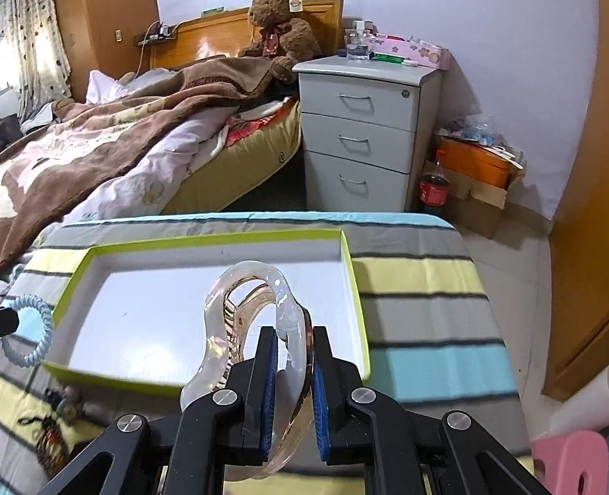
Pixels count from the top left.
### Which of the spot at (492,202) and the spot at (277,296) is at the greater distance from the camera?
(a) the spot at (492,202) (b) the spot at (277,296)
(a)

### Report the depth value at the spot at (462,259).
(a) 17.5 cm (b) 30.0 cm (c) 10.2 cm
(b)

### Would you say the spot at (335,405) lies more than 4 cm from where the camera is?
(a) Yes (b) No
(a)

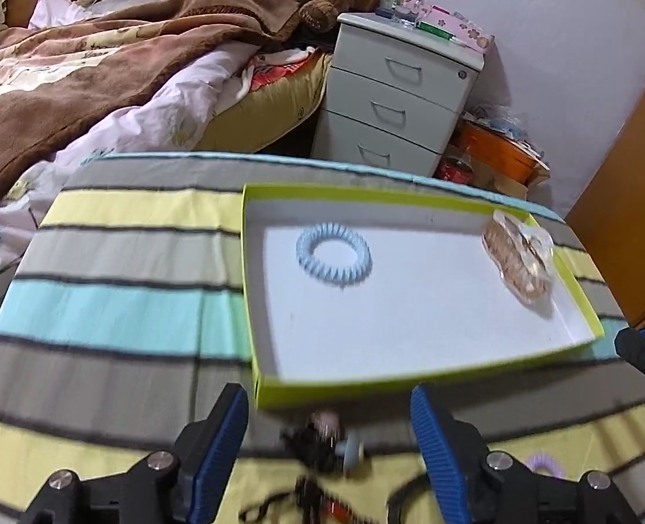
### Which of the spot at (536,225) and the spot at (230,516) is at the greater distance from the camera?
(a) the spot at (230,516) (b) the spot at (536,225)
(b)

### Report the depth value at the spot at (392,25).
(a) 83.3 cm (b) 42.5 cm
(a)

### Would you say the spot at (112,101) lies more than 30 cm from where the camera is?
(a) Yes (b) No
(a)

